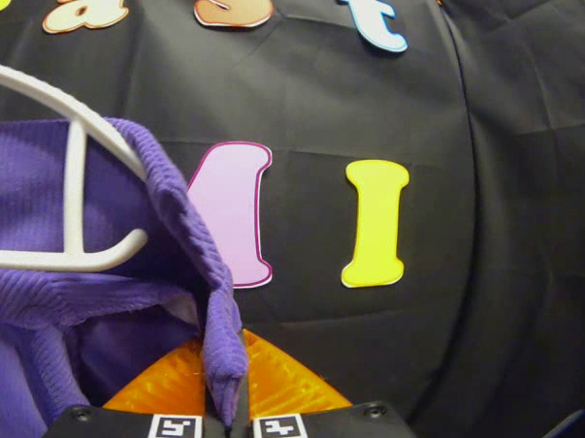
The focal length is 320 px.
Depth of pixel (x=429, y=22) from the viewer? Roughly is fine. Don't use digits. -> Twenty-nine inches
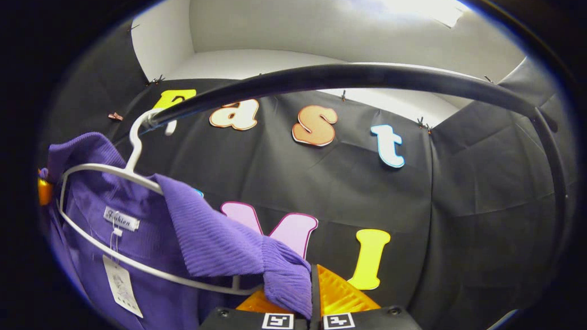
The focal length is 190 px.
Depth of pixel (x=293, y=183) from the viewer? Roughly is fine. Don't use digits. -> Twenty-six inches
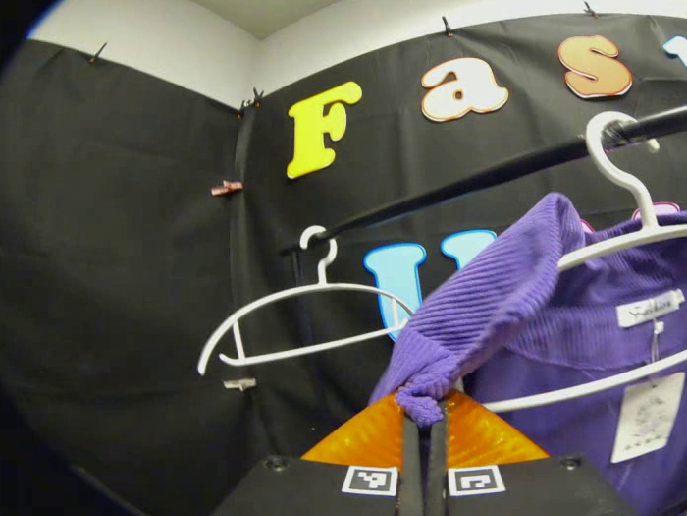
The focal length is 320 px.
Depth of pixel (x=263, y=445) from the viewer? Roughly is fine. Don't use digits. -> Thirty-six inches
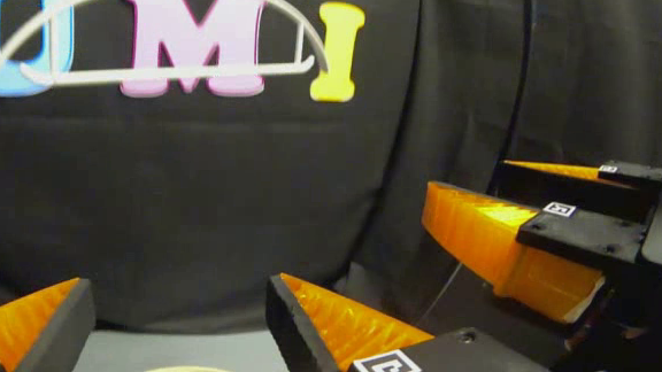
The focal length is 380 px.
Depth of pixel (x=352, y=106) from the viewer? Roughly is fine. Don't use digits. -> Forty-one inches
